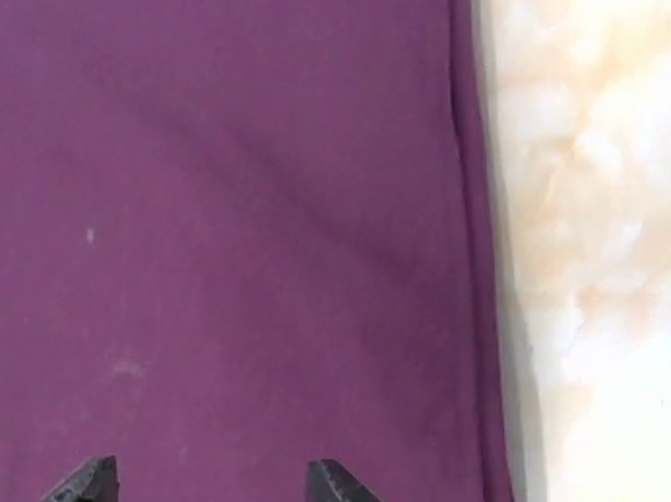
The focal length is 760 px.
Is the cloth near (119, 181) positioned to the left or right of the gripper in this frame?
left
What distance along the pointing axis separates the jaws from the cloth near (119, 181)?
154 mm
